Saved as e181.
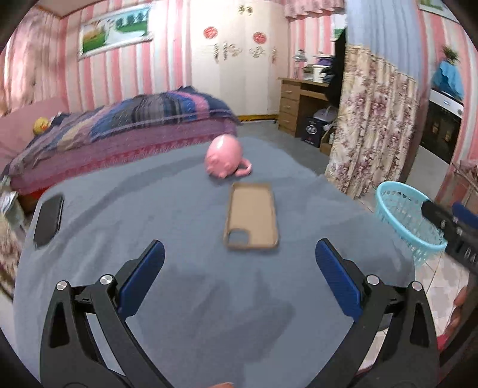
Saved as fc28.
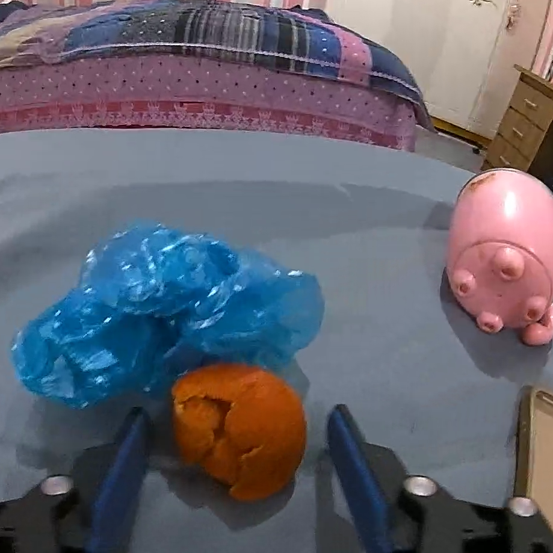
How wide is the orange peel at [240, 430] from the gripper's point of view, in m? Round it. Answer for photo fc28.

0.04 m.

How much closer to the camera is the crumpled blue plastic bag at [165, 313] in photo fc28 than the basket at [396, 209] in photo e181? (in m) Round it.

0.29 m.

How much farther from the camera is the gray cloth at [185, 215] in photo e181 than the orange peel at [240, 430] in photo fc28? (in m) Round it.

0.20 m.

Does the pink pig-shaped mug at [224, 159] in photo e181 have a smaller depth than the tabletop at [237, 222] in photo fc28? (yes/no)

No.

